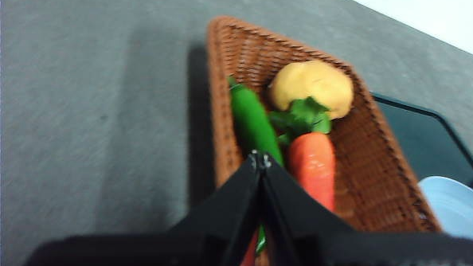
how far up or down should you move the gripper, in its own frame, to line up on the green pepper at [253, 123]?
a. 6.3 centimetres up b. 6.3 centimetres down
b.

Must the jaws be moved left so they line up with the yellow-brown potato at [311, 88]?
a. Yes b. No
b.

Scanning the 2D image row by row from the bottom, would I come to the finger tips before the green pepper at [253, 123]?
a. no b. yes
b.

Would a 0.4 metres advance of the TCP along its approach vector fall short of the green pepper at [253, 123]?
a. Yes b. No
b.

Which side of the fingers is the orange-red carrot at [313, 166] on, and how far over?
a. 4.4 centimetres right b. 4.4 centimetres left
a.

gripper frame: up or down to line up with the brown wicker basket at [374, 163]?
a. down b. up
a.

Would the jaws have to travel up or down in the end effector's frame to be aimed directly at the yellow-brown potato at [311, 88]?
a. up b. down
b.

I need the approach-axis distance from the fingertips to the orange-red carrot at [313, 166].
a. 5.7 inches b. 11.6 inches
a.

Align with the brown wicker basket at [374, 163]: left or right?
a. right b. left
a.

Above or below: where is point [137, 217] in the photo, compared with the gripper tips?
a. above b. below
b.

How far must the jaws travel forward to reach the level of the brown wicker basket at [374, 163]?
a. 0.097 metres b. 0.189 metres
b.

